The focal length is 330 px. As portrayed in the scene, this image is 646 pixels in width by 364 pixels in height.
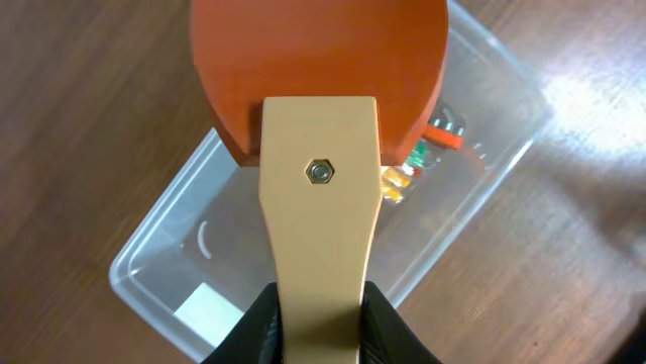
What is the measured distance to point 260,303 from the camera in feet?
0.254

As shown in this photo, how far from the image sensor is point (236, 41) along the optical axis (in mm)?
87

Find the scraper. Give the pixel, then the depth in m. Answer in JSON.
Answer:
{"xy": [318, 101], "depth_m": 0.079}

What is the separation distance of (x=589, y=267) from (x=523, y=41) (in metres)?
0.249

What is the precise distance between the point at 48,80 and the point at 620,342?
66.3 centimetres

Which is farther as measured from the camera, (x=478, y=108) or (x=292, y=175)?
(x=478, y=108)

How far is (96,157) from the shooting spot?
13.14 inches

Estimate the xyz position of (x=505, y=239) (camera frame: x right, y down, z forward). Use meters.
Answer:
(0.192, 0.060, 0.345)

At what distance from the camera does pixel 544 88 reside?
0.336m

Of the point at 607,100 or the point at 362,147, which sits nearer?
the point at 362,147

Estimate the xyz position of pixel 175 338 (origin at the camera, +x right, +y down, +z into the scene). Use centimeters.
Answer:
(-11.1, 11.6, 24.2)

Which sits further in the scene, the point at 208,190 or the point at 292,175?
the point at 208,190

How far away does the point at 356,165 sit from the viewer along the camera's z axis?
0.075m

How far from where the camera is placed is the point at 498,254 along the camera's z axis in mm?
346

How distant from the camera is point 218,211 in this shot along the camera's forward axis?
1.110 feet

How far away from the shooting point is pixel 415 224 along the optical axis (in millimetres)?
343

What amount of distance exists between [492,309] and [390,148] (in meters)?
0.347

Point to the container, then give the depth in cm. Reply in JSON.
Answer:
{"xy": [151, 273], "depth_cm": 27.5}

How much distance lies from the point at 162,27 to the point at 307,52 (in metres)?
0.312
